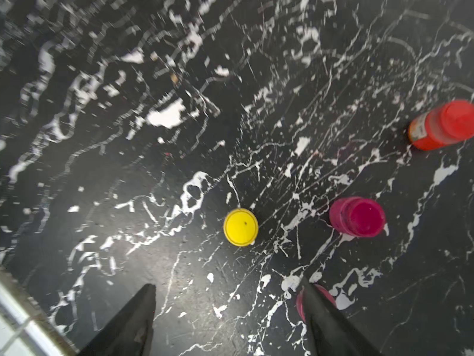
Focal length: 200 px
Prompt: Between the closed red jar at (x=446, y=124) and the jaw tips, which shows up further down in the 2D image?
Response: The jaw tips.

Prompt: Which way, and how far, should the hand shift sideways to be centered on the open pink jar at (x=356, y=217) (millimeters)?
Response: Right 106 mm.

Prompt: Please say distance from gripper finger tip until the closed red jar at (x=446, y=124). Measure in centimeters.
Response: 22.4 cm.

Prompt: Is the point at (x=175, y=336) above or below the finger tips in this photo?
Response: Below.

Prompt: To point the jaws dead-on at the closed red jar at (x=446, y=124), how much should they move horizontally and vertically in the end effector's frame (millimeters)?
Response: Right 186 mm, up 51 mm.

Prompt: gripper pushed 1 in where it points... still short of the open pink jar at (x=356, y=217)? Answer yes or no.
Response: Yes.

